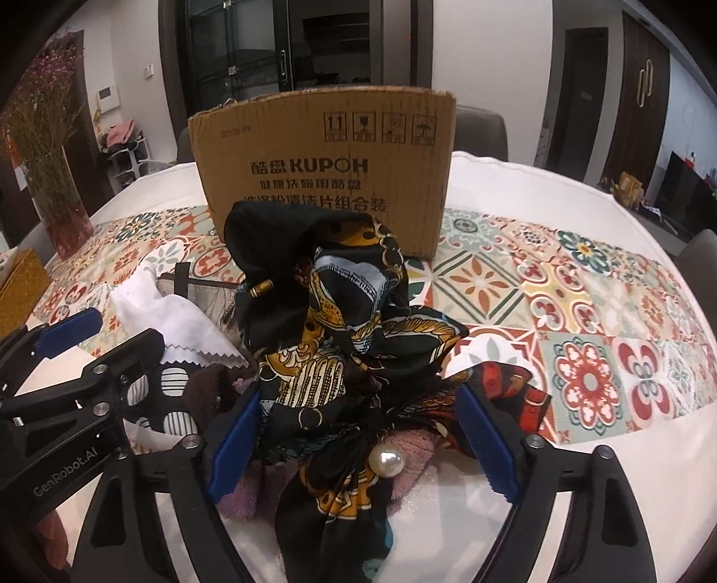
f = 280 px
1. In this image, is the spot at pixel 289,192 over 10 cm away from the camera? Reply YES or NO.
YES
2. How far away from the viewer does the spot at pixel 523,378 sit? [cm]
13.7
3. The spot at pixel 473,137 is how far from the camera? [cm]
53.5
4. How far from the camera would you say the spot at pixel 556,120 is? [cm]
211.3
5. Depth reading at the spot at pixel 193,103? [cm]
115.7
6. Work out how far the spot at pixel 269,380 is from the camera's viewpoint. [cm]
10.4
7. How far is the spot at pixel 556,120 located from the spot at pixel 523,378? [cm]
378.3
